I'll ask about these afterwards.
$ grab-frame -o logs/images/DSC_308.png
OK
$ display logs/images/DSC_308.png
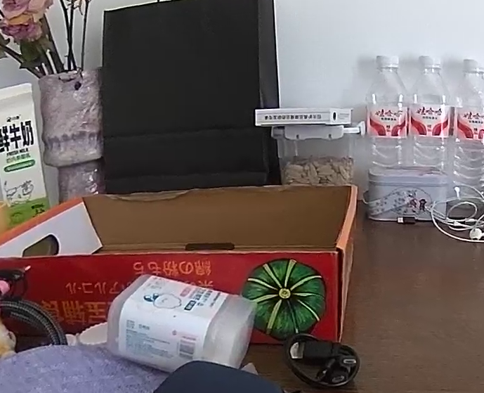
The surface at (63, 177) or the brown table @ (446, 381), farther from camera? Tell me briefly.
The surface at (63, 177) is further.

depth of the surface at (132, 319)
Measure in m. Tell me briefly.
It's 0.304 meters away.

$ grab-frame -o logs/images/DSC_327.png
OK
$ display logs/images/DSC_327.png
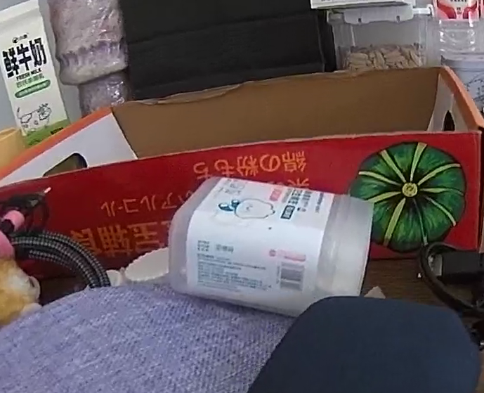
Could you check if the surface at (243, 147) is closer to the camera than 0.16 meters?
nope

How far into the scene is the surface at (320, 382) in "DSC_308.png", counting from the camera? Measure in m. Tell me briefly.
Its depth is about 0.294 meters.

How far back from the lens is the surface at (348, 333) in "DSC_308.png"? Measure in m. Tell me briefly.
Around 0.368 meters.

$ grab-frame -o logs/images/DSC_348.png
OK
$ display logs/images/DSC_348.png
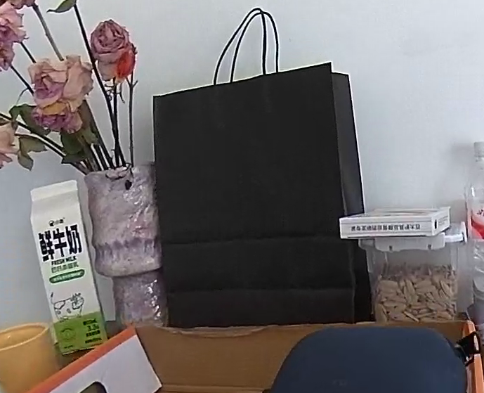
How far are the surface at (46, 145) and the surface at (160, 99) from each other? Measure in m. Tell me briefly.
Roughly 0.180 meters.

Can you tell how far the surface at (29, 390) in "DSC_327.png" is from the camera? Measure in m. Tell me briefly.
Close to 0.162 meters.

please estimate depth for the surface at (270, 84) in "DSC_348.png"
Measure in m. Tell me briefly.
Close to 0.618 meters.

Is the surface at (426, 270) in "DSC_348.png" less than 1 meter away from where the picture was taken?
yep

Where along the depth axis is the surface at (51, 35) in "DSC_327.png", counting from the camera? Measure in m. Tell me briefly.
That's 0.727 meters.

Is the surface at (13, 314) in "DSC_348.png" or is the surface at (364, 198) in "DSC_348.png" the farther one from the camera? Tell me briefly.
The surface at (13, 314) in "DSC_348.png" sits farther back.

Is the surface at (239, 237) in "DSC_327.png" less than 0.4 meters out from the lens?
yep

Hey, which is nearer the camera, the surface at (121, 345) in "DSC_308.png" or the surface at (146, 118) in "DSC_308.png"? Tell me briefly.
That would be the surface at (121, 345) in "DSC_308.png".

